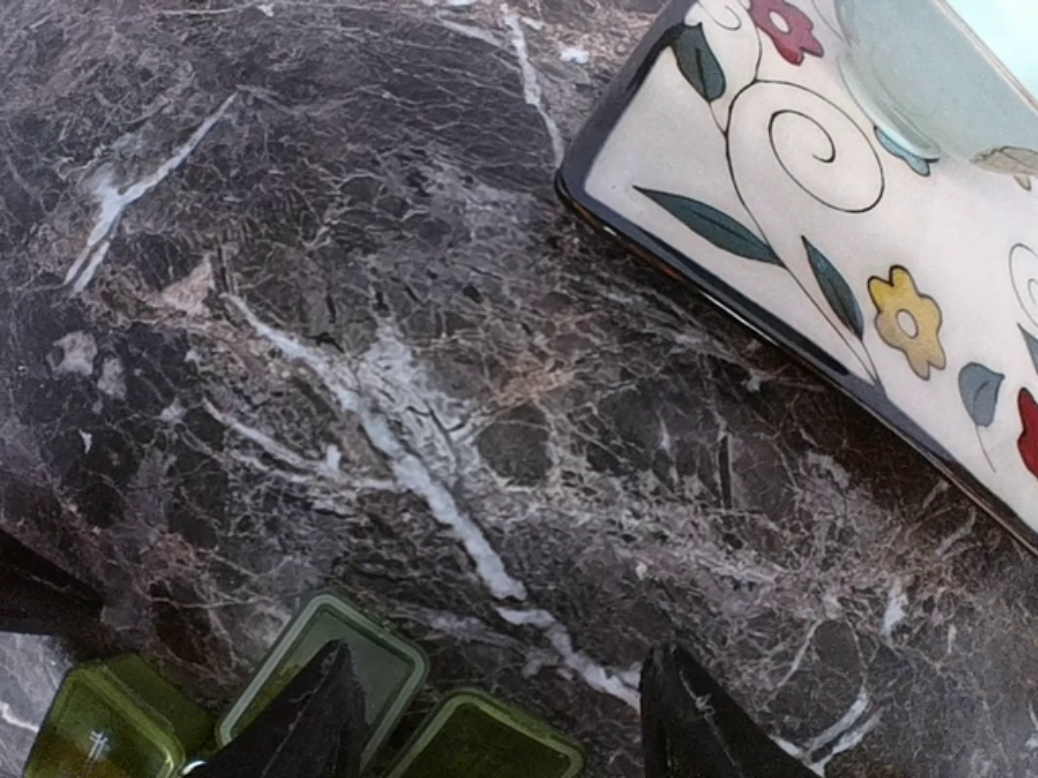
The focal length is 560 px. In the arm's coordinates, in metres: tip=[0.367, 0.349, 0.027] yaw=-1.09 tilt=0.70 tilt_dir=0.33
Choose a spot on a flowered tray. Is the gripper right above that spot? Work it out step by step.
Flowered tray: at (777, 211)
Spot straight below the gripper: (497, 656)
Error right in the picture ≈ 0.072 m
Error up in the picture ≈ 0.103 m
Picture right, in the arm's axes = (cos(yaw), sin(yaw)) = (cos(-1.09), sin(-1.09)) = (0.462, -0.887)
Picture up, in the arm's axes = (-sin(yaw), cos(yaw)) = (0.887, 0.462)
Move = error right × picture right + error up × picture up = 0.072 × (0.462, -0.887) + 0.103 × (0.887, 0.462) = (0.125, -0.016) m
Target = tip + move = (0.367, 0.349) + (0.125, -0.016) = (0.492, 0.333) m
Length of the move = √(0.125² + (-0.016)²) = 0.126 m
Lined up (within 0.02 m)? 0.126 ≥ 0.02, so no
